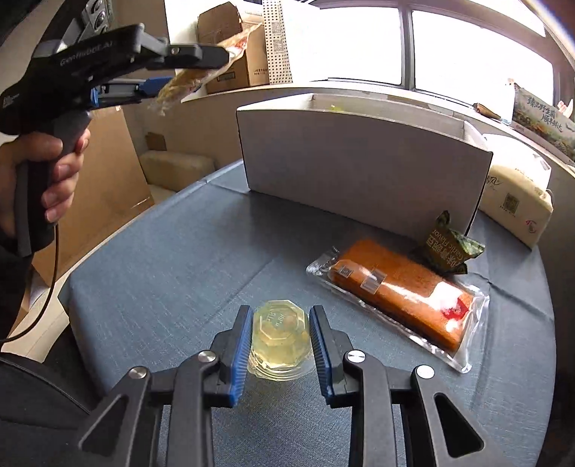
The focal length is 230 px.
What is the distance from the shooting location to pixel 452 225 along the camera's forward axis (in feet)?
0.62

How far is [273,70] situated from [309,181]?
74.7cm

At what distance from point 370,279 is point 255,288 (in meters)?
0.10

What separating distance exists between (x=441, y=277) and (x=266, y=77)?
911 mm

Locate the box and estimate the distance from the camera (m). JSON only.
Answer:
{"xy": [359, 166], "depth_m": 0.219}

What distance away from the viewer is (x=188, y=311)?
17.7 centimetres

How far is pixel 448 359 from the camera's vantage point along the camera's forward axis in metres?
0.12

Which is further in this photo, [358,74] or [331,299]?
[358,74]

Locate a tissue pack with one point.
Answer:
[517, 192]

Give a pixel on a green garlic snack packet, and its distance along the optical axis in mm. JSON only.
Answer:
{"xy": [448, 245], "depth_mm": 176}

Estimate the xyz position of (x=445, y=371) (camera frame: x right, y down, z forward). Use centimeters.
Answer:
(11.6, 9.6, 11.7)

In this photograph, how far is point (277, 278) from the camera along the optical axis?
0.659 ft

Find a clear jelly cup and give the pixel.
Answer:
(280, 339)

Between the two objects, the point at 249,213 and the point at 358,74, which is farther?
the point at 358,74

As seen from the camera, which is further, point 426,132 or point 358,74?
point 358,74

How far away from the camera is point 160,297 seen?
0.625 feet

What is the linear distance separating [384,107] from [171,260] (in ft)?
1.30

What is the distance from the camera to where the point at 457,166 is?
0.16 m

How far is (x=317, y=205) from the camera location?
0.919 ft

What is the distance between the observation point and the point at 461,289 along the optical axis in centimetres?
15.6

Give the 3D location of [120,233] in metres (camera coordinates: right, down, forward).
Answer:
(-0.252, -0.006, 0.285)
